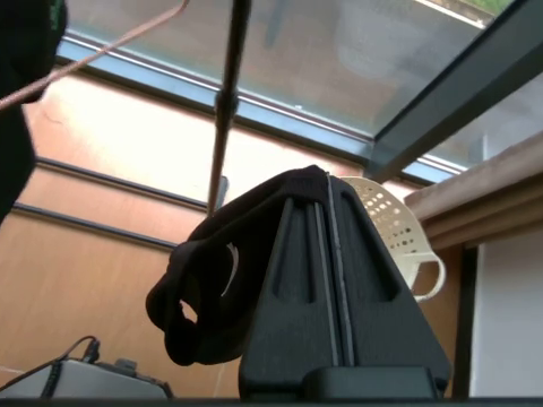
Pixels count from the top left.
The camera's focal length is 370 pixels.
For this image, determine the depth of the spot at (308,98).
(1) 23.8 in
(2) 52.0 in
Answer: (2) 52.0 in
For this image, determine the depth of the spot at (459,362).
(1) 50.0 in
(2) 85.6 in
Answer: (1) 50.0 in
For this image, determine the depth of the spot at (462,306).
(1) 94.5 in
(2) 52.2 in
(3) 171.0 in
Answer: (2) 52.2 in
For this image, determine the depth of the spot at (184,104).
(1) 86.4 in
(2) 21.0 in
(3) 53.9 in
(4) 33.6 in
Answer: (3) 53.9 in
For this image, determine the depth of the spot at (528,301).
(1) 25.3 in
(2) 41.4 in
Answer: (2) 41.4 in
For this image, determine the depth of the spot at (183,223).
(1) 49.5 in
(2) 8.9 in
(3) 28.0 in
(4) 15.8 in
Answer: (1) 49.5 in
